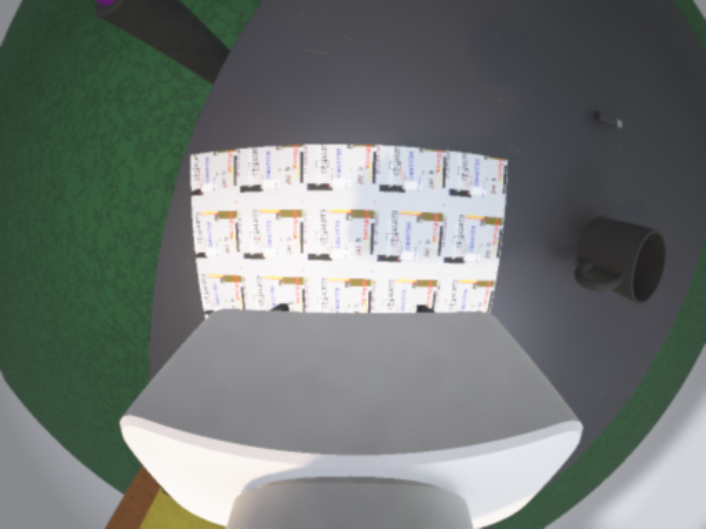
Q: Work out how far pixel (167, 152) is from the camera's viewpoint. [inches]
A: 34.3 in
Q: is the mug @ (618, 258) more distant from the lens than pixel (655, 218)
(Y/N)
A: N
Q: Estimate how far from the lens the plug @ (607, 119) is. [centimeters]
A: 18.6 cm
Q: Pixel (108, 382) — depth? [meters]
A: 1.219 m
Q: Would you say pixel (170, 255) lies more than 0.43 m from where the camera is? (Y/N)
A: N
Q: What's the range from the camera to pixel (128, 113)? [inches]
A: 32.0 in
